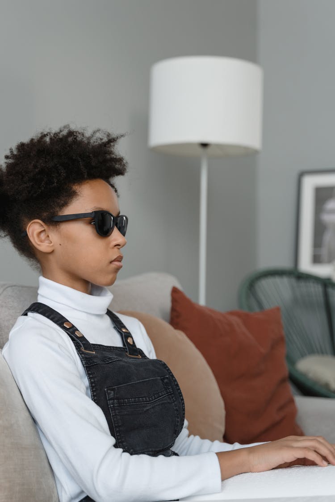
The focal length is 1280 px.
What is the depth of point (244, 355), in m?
2.82
